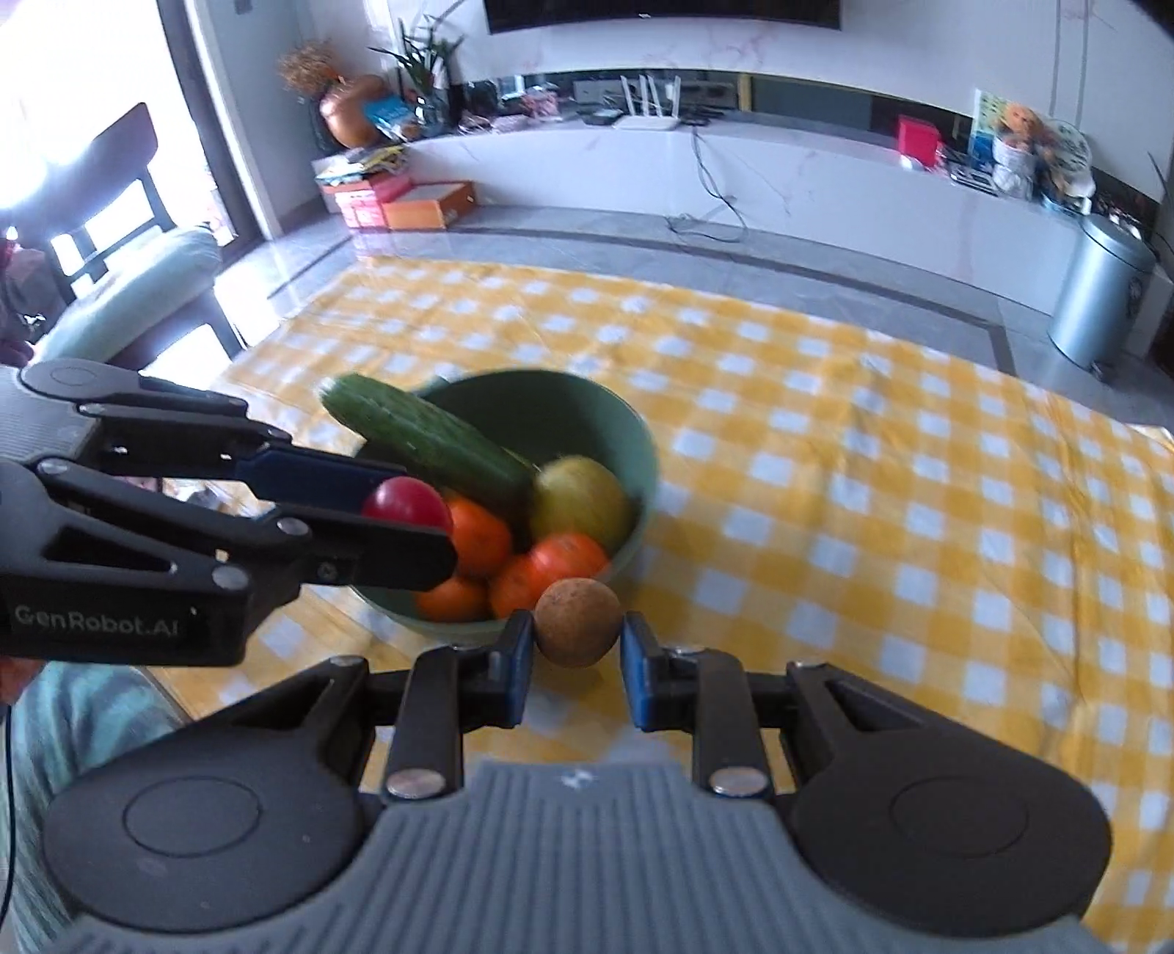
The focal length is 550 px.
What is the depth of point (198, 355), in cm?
157.6
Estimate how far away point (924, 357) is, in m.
0.460
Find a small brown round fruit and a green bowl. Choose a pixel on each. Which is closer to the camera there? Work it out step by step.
Small brown round fruit: at (578, 622), depth ≈ 13.8 cm
Green bowl: at (632, 434), depth ≈ 33.5 cm
Compare the depths: 13.8 < 33.5
Answer: small brown round fruit
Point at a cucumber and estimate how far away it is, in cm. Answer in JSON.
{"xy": [426, 441], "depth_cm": 30.8}
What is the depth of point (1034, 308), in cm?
117.5
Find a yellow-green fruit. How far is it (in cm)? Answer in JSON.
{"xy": [580, 500], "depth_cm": 31.4}
